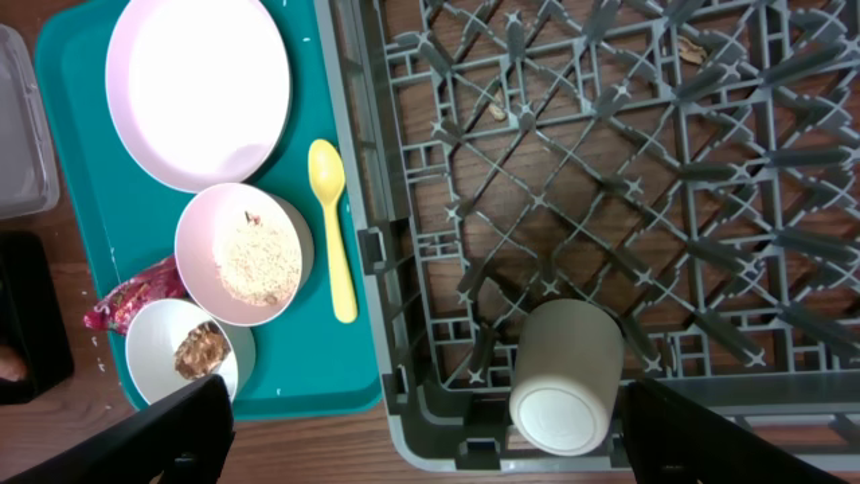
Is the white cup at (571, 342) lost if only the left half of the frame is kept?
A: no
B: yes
B
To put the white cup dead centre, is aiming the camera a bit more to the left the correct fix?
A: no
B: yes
A
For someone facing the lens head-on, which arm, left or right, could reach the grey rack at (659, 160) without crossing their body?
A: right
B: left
B
